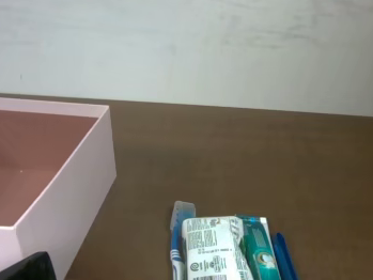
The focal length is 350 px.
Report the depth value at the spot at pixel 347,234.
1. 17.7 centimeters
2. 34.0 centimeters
2
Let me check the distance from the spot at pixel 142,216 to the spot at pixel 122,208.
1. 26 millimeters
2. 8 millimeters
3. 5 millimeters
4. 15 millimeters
1
